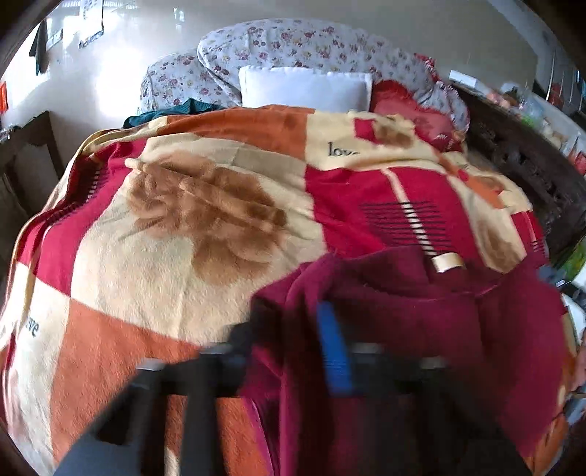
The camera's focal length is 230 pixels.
What is the distance between the camera and the spot at (108,295)?
=> It's 14.1 centimeters away.
How far from the spot at (476,225) is the spot at (210,329)?
=> Close to 39.5 centimeters.
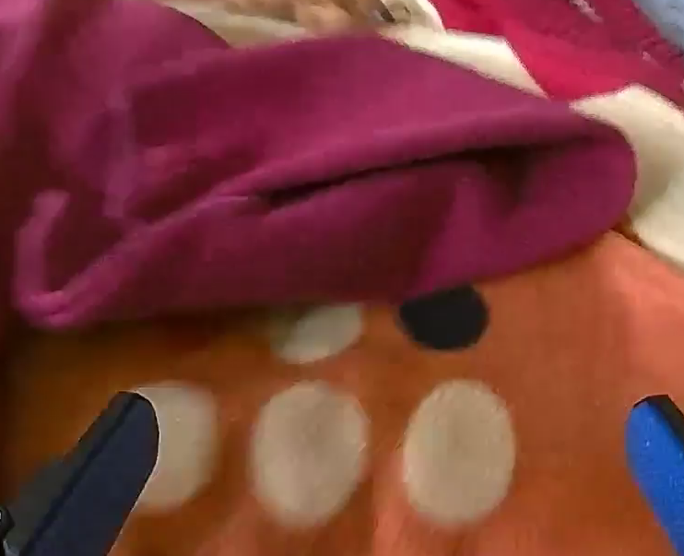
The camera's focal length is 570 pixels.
What is the distance between the camera and the spot at (87,377)?
=> It's 14.8 centimeters away.
How far from the spot at (656,484) is the spot at (617,336)?
=> Close to 7.8 centimeters.
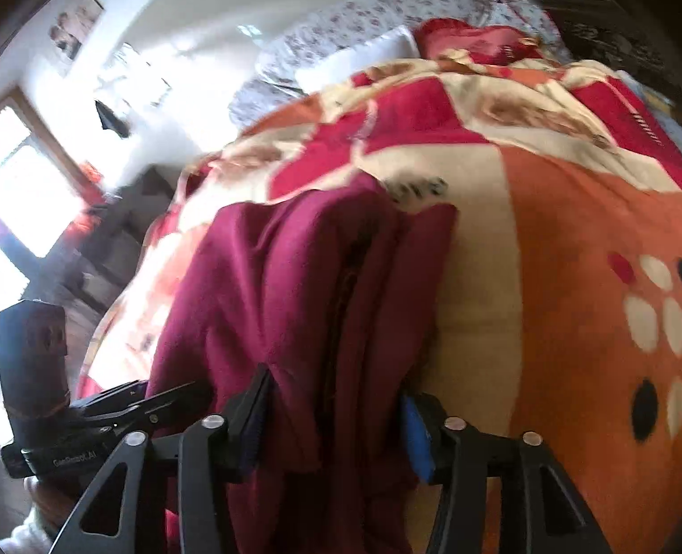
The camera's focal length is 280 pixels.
What is the distance between the camera and the spot at (339,382)?
=> It's 10.2 centimeters away.
How far from the spot at (339,382) is the spot at (179,313)?
=> Close to 12.2 centimeters.
